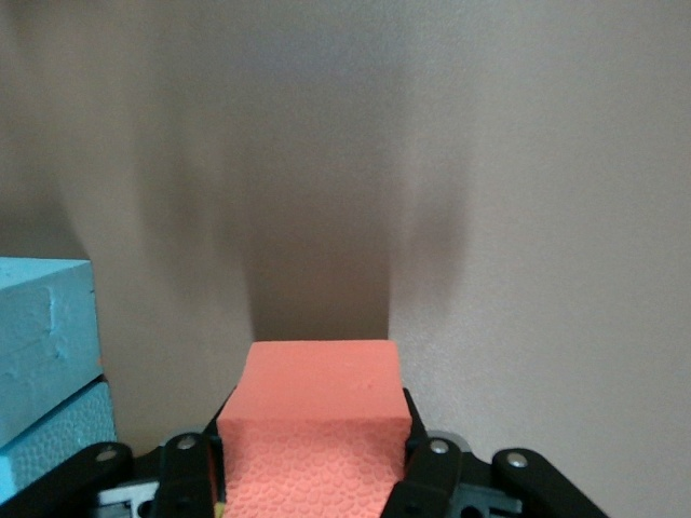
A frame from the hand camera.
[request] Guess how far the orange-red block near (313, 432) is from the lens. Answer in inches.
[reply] I'd say 4.8 in.
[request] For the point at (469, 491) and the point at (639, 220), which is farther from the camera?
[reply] The point at (639, 220), I'd say.
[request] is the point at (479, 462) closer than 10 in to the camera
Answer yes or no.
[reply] Yes
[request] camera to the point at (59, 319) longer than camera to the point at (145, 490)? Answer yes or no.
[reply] Yes
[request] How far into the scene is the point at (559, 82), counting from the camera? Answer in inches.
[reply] It's roughly 6.6 in from the lens.
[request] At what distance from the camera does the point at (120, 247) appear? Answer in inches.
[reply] 7.7 in from the camera.
